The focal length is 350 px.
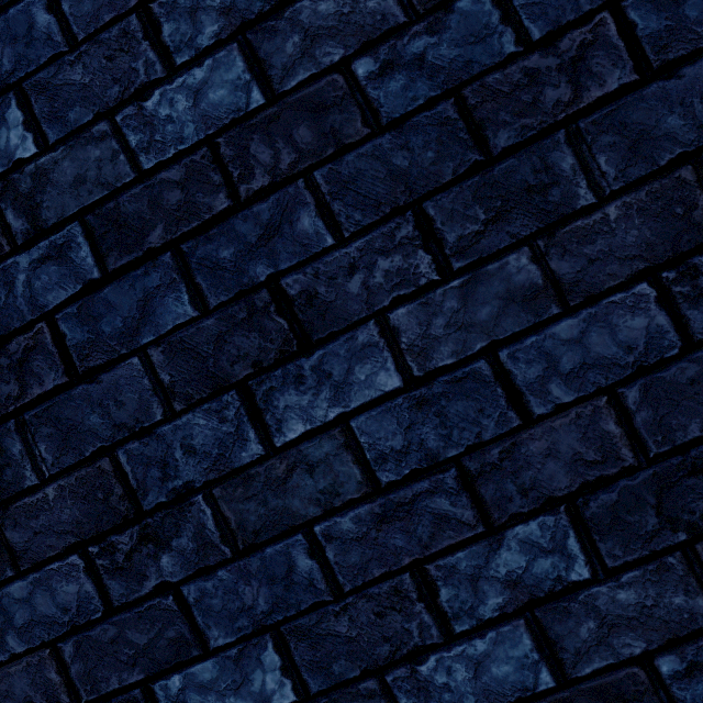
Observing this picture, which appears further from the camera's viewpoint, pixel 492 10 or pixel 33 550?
pixel 33 550

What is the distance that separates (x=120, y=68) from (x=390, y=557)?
1355 millimetres

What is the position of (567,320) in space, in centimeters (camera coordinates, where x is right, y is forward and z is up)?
(48, 78, 7)

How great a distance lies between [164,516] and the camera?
2.86 ft

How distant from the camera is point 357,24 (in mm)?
815

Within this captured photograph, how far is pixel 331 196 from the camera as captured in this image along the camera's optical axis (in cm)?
83

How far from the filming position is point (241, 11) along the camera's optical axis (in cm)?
84

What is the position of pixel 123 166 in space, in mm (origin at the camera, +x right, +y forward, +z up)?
(-565, 871, 459)

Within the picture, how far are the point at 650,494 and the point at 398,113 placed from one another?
1021mm

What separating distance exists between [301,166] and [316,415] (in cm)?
59

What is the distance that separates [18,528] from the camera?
91 centimetres

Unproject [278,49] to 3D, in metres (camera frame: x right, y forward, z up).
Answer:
(-0.17, 0.83, 0.71)

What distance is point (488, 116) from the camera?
79 centimetres

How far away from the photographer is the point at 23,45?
892 mm

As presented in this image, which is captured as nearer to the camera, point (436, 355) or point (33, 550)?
point (436, 355)

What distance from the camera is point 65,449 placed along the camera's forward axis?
2.93 feet

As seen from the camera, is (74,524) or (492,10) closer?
(492,10)

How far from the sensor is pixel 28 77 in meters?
0.89

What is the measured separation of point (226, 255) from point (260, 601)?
84 cm

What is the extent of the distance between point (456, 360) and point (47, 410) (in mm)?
1027

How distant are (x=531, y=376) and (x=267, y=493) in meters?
0.67
